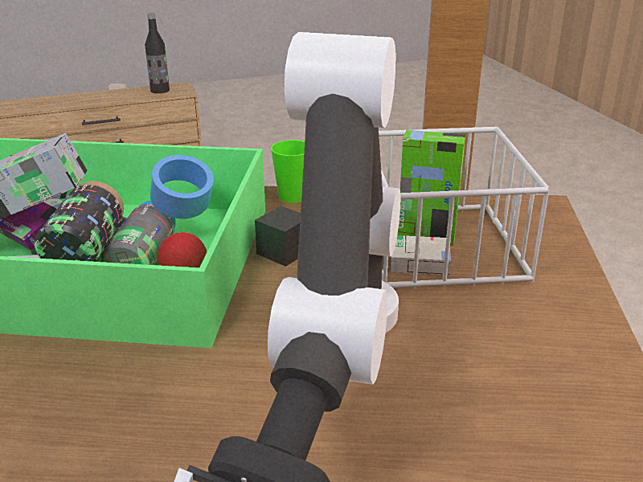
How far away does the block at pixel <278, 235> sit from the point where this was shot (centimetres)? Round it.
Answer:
Roughly 113 cm.
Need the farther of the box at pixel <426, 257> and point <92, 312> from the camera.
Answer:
The box at pixel <426, 257> lies farther out.
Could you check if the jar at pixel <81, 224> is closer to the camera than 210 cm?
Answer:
yes
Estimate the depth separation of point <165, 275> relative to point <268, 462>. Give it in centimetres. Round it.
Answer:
34 cm behind.
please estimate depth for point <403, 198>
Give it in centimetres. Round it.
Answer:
It's 101 cm away.
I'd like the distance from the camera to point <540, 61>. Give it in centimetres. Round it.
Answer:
Estimated at 448 cm.
